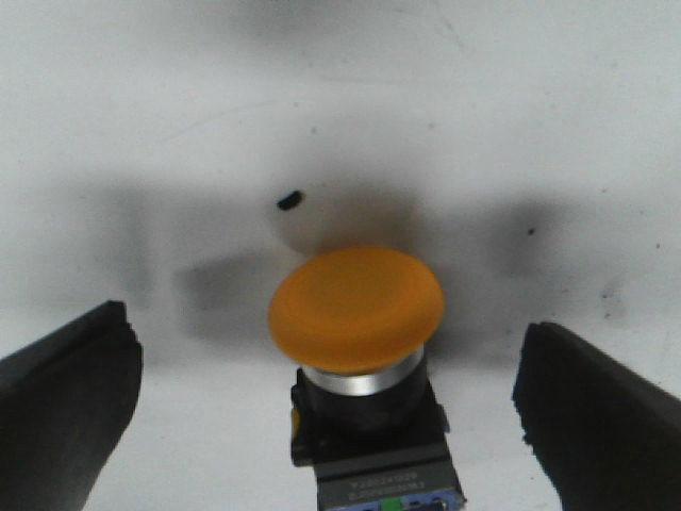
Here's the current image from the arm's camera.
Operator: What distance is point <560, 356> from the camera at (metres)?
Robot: 0.088 metres
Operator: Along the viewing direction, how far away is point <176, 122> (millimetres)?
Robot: 113 millimetres
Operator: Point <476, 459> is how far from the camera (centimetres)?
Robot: 15.9 centimetres
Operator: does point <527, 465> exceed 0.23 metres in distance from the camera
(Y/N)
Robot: N
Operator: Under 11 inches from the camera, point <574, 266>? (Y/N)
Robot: Y
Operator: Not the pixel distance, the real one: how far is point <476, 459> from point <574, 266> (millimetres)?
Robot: 68 millimetres
